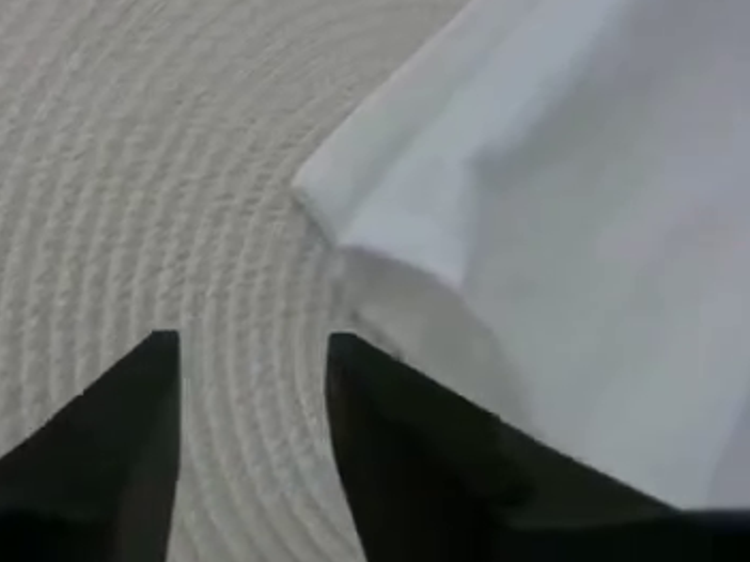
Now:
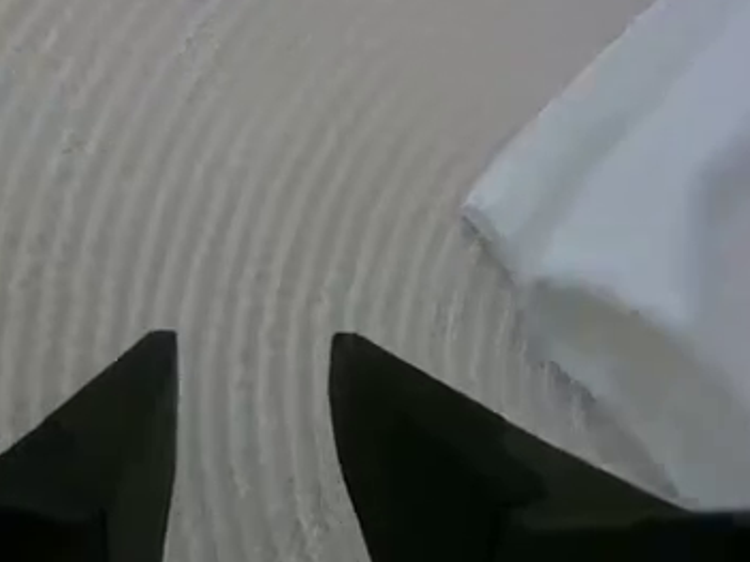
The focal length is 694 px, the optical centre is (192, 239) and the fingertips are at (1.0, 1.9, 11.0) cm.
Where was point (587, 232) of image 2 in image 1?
[395, 207]
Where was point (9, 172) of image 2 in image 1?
out of view
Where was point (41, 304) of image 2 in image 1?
out of view
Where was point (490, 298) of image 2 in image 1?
[314, 266]
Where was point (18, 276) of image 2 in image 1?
out of view
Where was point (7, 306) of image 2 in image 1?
out of view
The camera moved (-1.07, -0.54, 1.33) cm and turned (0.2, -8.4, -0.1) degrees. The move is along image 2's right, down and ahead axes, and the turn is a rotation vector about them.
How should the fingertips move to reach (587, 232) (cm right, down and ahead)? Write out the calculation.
Match in image 1: (395, 207)
Lens distortion: small
Without the rotation = (395, 207) rotated by (-0.2, 8.4, 0.1) degrees = (511, 208)
Disparity in x = 511 - 587 = -76 px
Pixels from centre = 511 - 192 = 319 px
Depth = (focal length · move right - pixels from centre · move ahead) / disparity = (694 · (-1.07) - 319 · 1.33) / (-76) = (-742.58 - 424.27) / (-76) = -1166.85 / (-76) = 15.4 cm
Right of the camera = (x - centre x) · depth / focal length = (587 - 192) · 15.4 / 694 = 8.8 cm
Down from the camera = (y - centre y) · depth / focal length = (232 - 239) · 15.4 / 694 = -0.2 cm
From the fingertips = (right, down, depth) - fingertips = (8.8, -0.2, 15.4) - (1.0, 1.9, 11.0) = (7.8, -2.1, 4.4) cm
Would the fingertips close on that exact spot? no
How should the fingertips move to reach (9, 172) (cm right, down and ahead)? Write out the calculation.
Match in image 1: out of view, so can't triangulate
Estimated depth ≈ 13.5 cm
Right of the camera = (x - centre x) · depth / focal length = (9 - 192) · 13.5 / 694 = -3.6 cm
Down from the camera = (y - centre y) · depth / focal length = (172 - 239) · 13.5 / 694 = -1.3 cm
From the fingertips = (right, down, depth) - fingertips = (-3.6, -1.3, 13.5) - (1.0, 1.9, 11.0) = (-4.6, -3.2, 2.5) cm
Would the fingertips close on that exact spot? no
